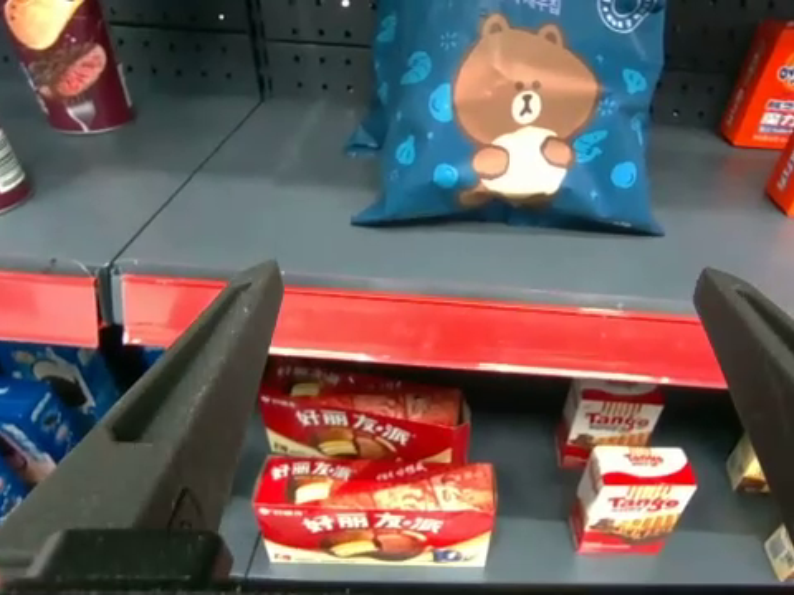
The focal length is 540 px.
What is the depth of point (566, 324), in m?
0.307
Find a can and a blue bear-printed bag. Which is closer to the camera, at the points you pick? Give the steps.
Can: at (57, 27), depth ≈ 39.8 cm
Blue bear-printed bag: at (507, 123), depth ≈ 31.4 cm
Depths: 31.4 < 39.8
Closer: blue bear-printed bag
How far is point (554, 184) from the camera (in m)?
0.328
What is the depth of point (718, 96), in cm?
51.8
